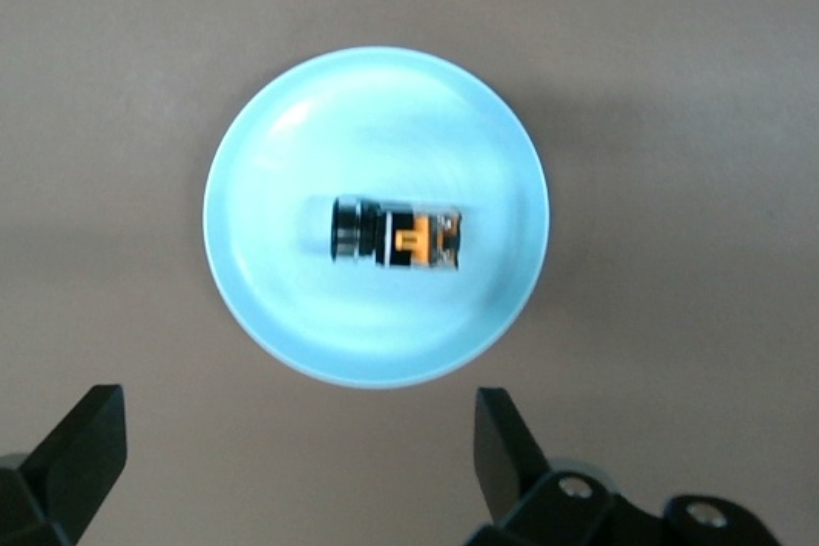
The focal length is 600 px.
Does the TCP fall short of the blue plate seen at (279, 312) after 3 inches along its heading? Write 1 for yes and 0 for no. -> 1
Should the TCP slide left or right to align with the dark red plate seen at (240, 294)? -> Not in the image.
